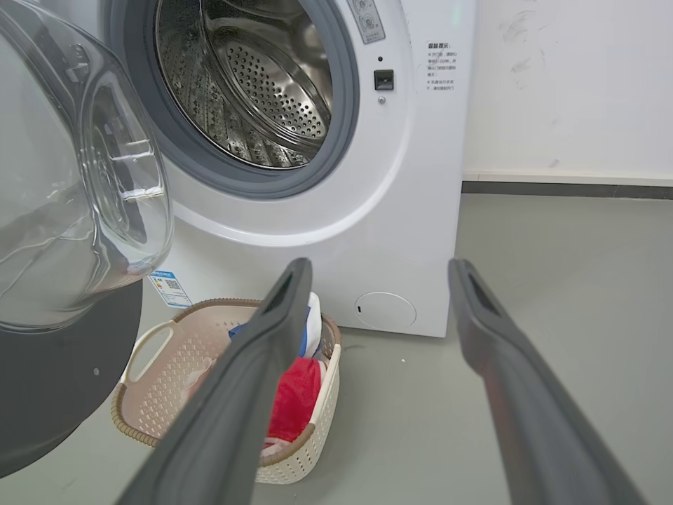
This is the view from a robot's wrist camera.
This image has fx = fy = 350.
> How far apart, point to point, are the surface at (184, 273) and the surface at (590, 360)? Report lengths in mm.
793 mm
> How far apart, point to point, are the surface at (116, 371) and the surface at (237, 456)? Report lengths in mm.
388 mm
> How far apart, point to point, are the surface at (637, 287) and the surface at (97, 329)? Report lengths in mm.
967 mm
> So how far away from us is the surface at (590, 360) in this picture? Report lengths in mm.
It's 590 mm away.
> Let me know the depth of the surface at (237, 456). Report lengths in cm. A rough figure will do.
Close to 6 cm.
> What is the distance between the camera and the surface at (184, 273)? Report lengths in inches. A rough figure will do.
Estimated at 28 in.
